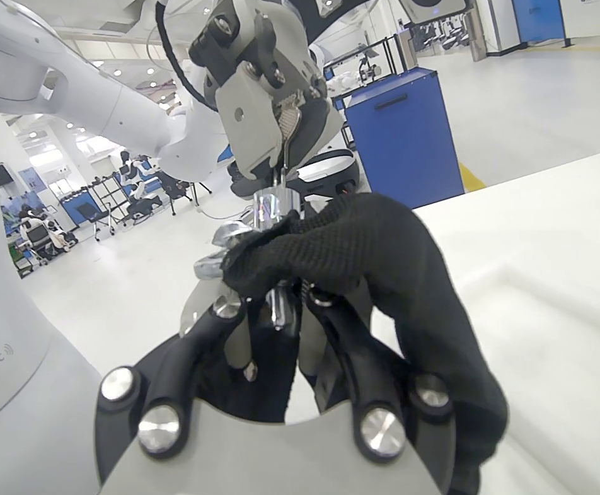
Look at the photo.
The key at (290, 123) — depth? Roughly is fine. It's about 15 cm away.
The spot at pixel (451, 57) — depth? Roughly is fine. It's about 554 cm away.
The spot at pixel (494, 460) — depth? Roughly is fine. It's about 27 cm away.
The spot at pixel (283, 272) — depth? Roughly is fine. It's about 8 cm away.
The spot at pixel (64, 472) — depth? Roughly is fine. It's about 29 cm away.
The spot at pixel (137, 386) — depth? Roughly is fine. It's about 7 cm away.
